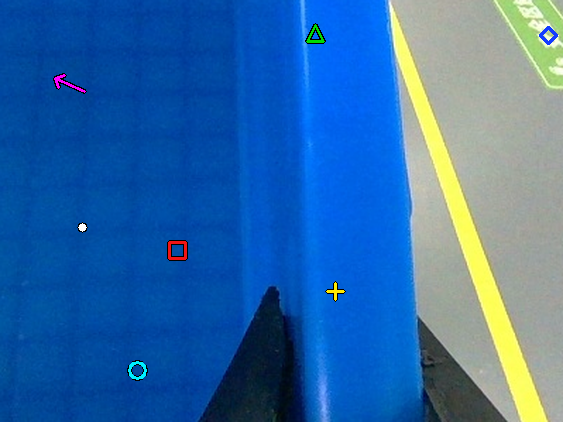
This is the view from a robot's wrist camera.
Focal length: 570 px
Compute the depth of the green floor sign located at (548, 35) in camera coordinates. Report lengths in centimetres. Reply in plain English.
The distance from the camera to the green floor sign located at (548, 35) comes out to 200.1cm.

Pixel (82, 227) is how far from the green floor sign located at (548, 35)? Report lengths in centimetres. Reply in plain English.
The straight-line distance between the green floor sign located at (548, 35) and pixel (82, 227) is 215.7cm.

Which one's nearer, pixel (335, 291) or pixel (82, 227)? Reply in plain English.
Looking at pixel (335, 291) and pixel (82, 227), the camera sits closer to pixel (335, 291).

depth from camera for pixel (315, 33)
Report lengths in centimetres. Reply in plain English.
The camera sees pixel (315, 33) at a depth of 8.2cm.

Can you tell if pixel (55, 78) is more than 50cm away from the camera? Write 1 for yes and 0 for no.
0

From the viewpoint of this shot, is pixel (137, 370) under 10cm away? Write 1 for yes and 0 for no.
0

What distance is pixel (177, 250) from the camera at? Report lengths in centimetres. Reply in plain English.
Seen from the camera, pixel (177, 250) lies at a depth of 23.5cm.

